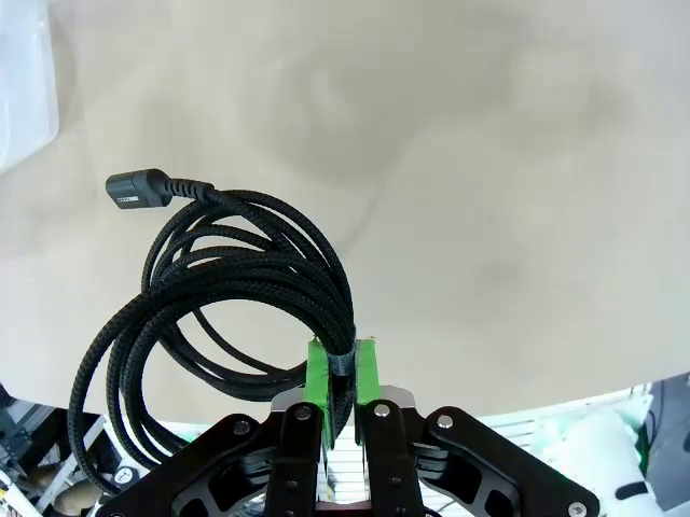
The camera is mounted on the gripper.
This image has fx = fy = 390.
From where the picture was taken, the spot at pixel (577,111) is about 27 centimeters away.
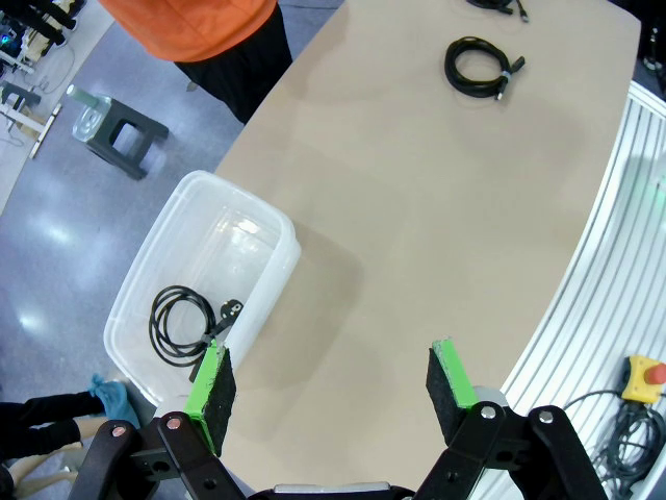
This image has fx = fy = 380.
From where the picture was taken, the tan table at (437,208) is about 55 centimeters away.
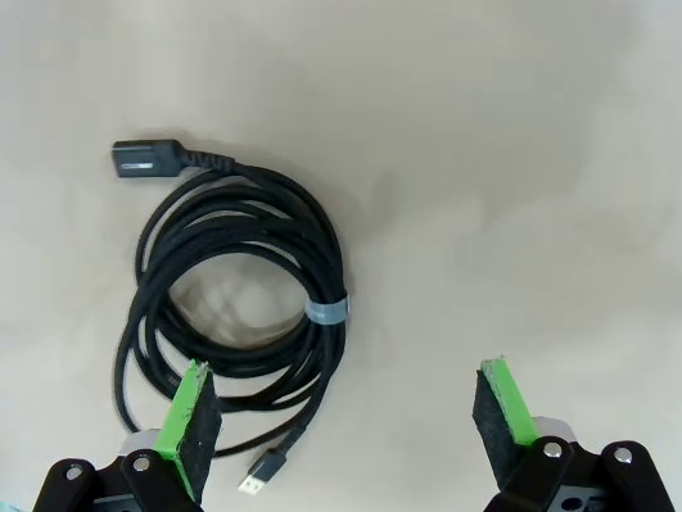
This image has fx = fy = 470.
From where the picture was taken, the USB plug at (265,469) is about 25 centimeters away.
